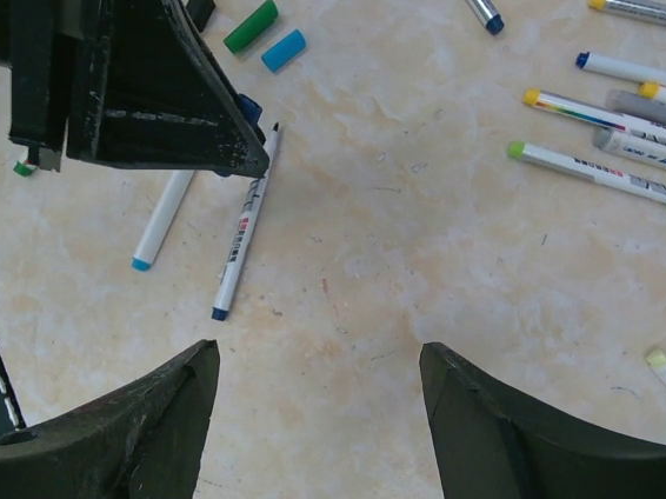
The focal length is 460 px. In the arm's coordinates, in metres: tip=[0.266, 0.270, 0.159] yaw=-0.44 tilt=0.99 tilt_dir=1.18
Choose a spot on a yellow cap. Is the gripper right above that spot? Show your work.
Yellow cap: pixel (647, 88)
Spot straight below the gripper: (339, 345)
Error right in the image ≈ 0.192 m
Error up in the image ≈ 0.159 m
Image right, in the arm's axes = (cos(yaw), sin(yaw)) = (cos(-0.44), sin(-0.44)) = (0.905, -0.426)
Image up, in the arm's axes = (-sin(yaw), cos(yaw)) = (0.426, 0.905)
Move = error right × image right + error up × image up = 0.192 × (0.905, -0.426) + 0.159 × (0.426, 0.905) = (0.241, 0.062) m
Goal = tip + move = (0.266, 0.270) + (0.241, 0.062) = (0.507, 0.332) m
Distance to move = √(0.241² + 0.062²) = 0.249 m
Lined up (within 0.02 m)? 0.249 ≥ 0.02, so no
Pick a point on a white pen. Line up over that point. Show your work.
White pen: pixel (253, 203)
Spot straight below the gripper: (339, 345)
Error right in the image ≈ -0.055 m
Error up in the image ≈ 0.091 m
Image right, in the arm's axes = (cos(yaw), sin(yaw)) = (cos(-0.44), sin(-0.44)) = (0.905, -0.426)
Image up, in the arm's axes = (-sin(yaw), cos(yaw)) = (0.426, 0.905)
Move = error right × image right + error up × image up = -0.055 × (0.905, -0.426) + 0.091 × (0.426, 0.905) = (-0.011, 0.106) m
Goal = tip + move = (0.266, 0.270) + (-0.011, 0.106) = (0.255, 0.376) m
Distance to move = √((-0.011)² + 0.106²) = 0.107 m
Lined up before moving (within 0.02 m)? 0.107 ≥ 0.02, so no
